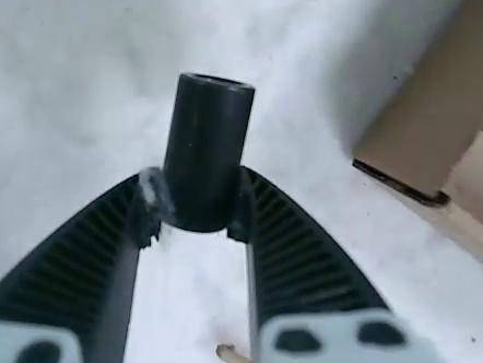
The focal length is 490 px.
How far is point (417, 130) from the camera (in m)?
0.159
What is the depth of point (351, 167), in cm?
18.0
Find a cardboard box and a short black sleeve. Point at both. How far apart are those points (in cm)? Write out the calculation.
Cardboard box: at (455, 95), depth ≈ 15.3 cm
Short black sleeve: at (208, 142), depth ≈ 11.7 cm
Difference in the image plane ≈ 7.8 cm
Depth difference = 15.3 − 11.7 = 3.6 cm
Straight-line distance = √(difference in the image plane² + depth difference²) = √(7.8² + 3.6²) = 8.6 cm
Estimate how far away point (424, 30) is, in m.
0.178
